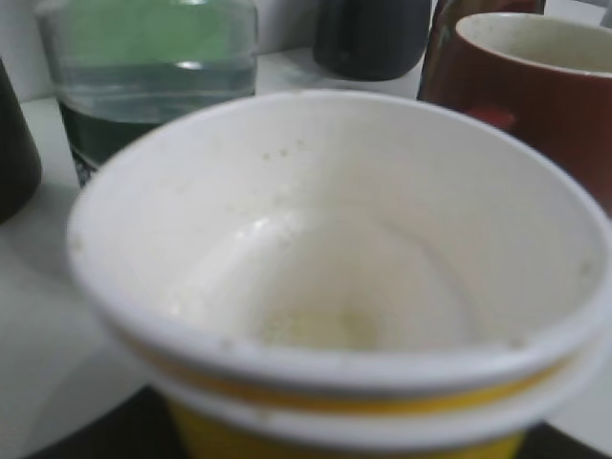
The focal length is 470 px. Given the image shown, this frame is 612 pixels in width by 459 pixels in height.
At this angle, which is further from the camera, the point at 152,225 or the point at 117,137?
the point at 117,137

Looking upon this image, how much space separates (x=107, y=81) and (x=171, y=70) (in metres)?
0.02

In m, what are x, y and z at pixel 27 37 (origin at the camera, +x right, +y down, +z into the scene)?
(-0.167, -0.106, 0.285)

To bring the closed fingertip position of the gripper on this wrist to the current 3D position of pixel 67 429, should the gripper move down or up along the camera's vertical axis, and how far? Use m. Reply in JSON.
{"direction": "down", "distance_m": 0.025}

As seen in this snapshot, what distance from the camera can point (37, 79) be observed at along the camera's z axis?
300 mm

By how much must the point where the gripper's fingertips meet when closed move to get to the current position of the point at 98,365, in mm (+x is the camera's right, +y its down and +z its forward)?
(-68, 12, 29)

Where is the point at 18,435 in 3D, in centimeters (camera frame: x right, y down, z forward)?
(-7.9, 6.1, 13.0)

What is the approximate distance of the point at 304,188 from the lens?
0.330 ft

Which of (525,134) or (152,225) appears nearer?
(152,225)

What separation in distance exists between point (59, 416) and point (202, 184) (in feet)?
0.30

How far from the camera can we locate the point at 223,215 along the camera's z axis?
0.316 feet

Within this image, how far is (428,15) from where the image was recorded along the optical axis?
345 millimetres

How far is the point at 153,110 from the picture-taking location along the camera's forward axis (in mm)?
123

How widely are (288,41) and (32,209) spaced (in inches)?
10.58

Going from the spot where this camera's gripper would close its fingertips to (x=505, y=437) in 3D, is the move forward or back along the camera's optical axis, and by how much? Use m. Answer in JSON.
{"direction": "back", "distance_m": 0.055}

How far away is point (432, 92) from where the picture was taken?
0.672 ft

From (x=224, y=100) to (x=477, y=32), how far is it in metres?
0.13

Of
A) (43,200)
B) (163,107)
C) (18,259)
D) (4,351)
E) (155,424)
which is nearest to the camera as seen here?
(155,424)

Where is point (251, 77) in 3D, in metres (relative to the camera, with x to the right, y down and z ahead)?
(-0.016, -0.040, 0.140)

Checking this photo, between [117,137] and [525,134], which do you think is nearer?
[117,137]

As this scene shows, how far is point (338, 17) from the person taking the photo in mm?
327

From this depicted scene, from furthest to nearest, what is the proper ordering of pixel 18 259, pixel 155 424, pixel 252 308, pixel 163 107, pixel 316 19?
pixel 316 19 → pixel 18 259 → pixel 163 107 → pixel 252 308 → pixel 155 424

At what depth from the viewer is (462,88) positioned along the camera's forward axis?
0.589ft

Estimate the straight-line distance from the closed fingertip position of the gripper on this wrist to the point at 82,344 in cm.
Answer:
8.4

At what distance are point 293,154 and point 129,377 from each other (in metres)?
0.10

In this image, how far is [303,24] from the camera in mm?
409

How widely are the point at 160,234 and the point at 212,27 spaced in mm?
64
